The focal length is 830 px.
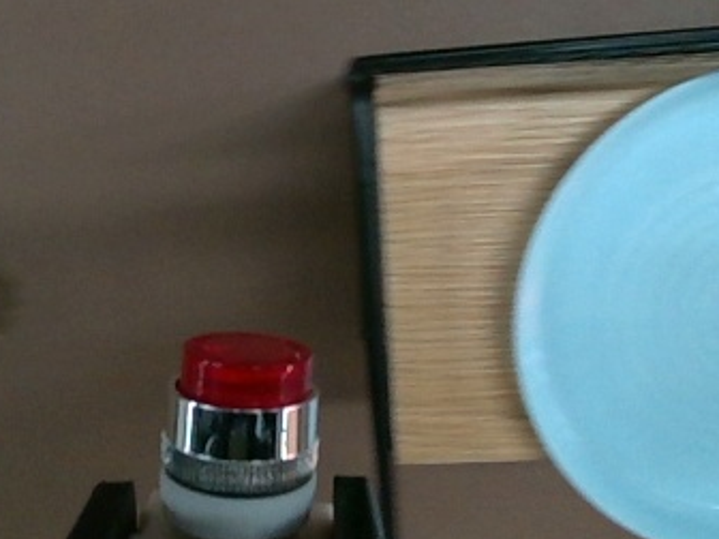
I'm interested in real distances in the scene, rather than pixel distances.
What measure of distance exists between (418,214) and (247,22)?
199 mm

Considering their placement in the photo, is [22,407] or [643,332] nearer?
[643,332]

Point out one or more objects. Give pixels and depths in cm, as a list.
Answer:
- red button [245,430]: 14.5 cm

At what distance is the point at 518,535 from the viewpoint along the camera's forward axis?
0.524 metres

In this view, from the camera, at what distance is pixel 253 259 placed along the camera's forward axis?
48.1 cm

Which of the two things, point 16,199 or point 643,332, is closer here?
point 643,332

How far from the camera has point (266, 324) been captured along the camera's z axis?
490 mm

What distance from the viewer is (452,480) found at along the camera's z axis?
1.688 ft

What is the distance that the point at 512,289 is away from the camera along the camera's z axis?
1.047 feet

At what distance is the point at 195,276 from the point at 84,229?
0.234 ft

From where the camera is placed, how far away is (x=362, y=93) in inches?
11.93

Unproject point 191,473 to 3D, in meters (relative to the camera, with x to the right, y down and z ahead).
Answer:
(-0.030, 0.036, 0.147)

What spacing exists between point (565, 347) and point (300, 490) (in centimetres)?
18.7

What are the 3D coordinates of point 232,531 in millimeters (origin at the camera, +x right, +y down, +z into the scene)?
(-22, 46, 146)

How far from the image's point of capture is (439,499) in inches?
20.37

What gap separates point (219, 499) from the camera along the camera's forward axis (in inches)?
5.73

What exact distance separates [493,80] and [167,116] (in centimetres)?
22.5
